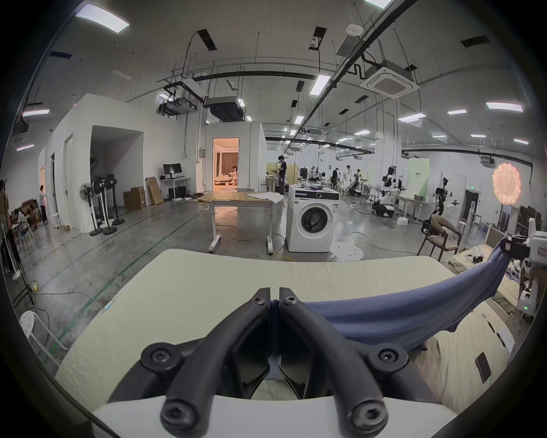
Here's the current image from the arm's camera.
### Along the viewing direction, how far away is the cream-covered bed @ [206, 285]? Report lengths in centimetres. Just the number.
64

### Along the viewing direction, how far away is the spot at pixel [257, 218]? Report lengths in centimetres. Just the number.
358

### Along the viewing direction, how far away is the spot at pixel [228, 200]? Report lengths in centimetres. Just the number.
176

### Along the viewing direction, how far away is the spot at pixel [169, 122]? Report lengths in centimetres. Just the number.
444

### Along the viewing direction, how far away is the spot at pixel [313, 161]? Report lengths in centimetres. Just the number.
727

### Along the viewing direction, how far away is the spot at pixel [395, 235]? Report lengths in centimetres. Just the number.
289

